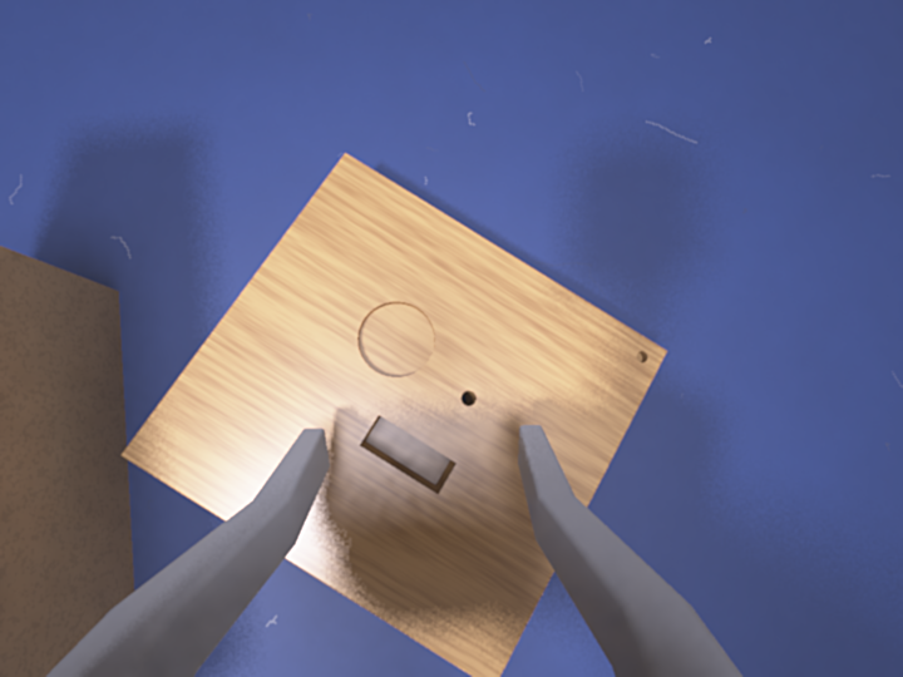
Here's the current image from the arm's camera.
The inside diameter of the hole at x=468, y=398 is 0.2 inches.
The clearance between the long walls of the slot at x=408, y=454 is 0.5 inches.
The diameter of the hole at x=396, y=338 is 1.0 inches.
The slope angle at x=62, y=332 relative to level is 90 deg.
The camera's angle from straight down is 10 deg.
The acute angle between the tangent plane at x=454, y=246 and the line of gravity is 90 deg.
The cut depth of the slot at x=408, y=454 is 0.7 inches.
